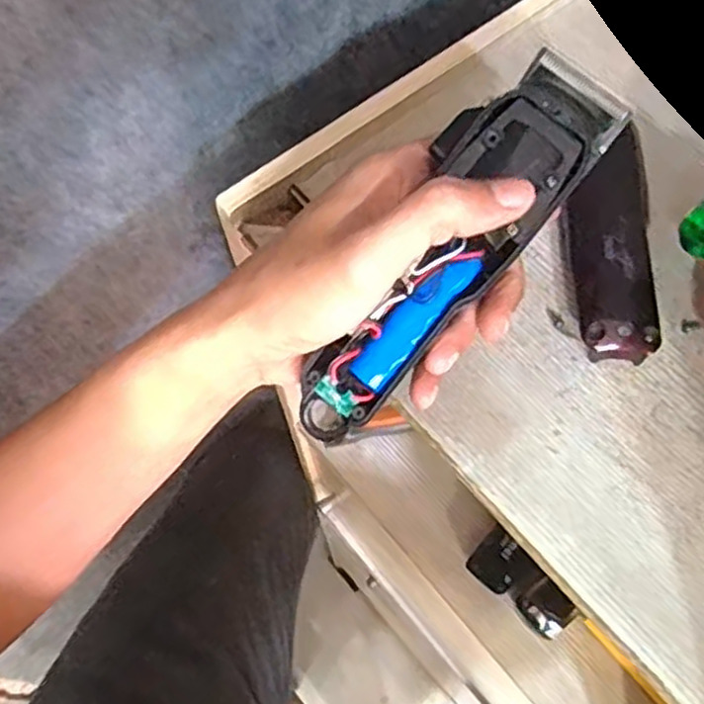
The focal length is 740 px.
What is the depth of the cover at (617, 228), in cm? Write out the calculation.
Endpoints: (620, 133), (641, 363)
Real span ≈ 10.8 cm
Span in the image = √((641 - 620)² + (363 - 133)²) = 231 px
Distance from the camera = focal length · real span / span in the image = 740 · 10.8 / 231 = 34.6 cm
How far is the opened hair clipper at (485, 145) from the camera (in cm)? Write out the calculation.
Endpoints: (591, 78), (300, 424)
Real span ≈ 18.4 cm
Span in the image = √((591 - 300)² + (424 - 78)²) = 452 px
Distance from the camera = focal length · real span / span in the image = 740 · 18.4 / 452 = 30.1 cm
